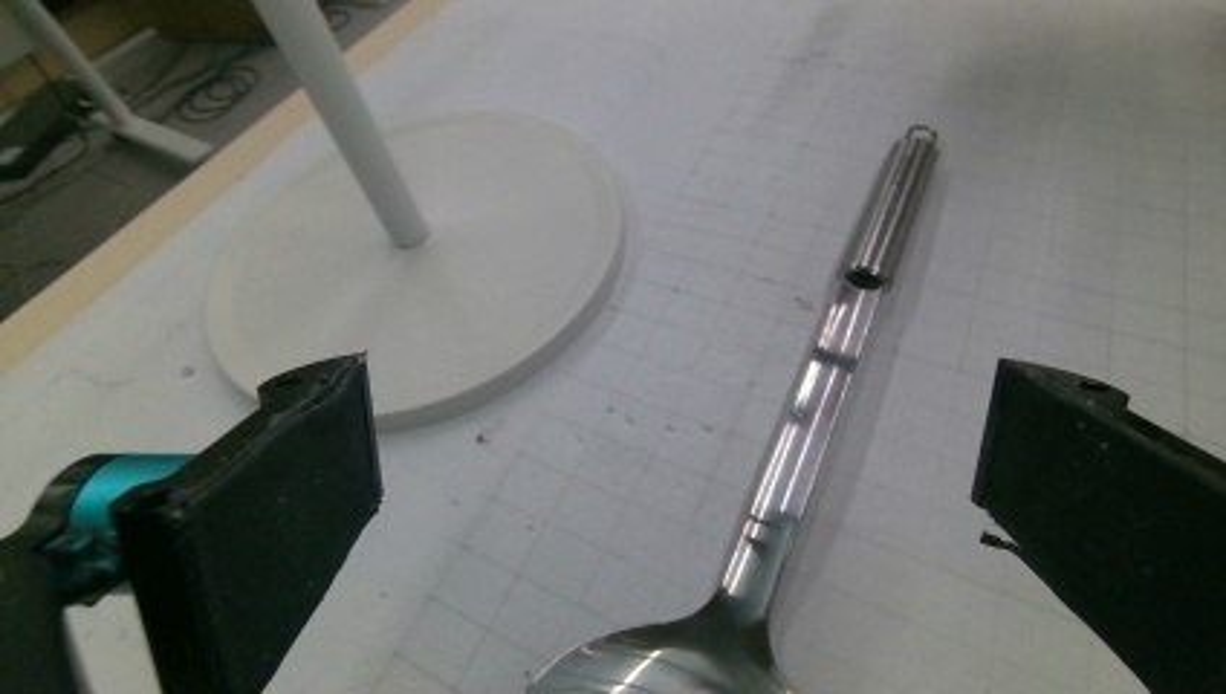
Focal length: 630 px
Grasp planning: width of the long metal handle at (819, 391)? The long metal handle at (819, 391): about 0.8 in.
How far does the long metal handle at (819, 391) lie from the point of view of this shot? It's 9.6 in away.
I'm wondering how far the long metal handle at (819, 391) is from the spoon at (695, 654). Estimated: 4.2 in.
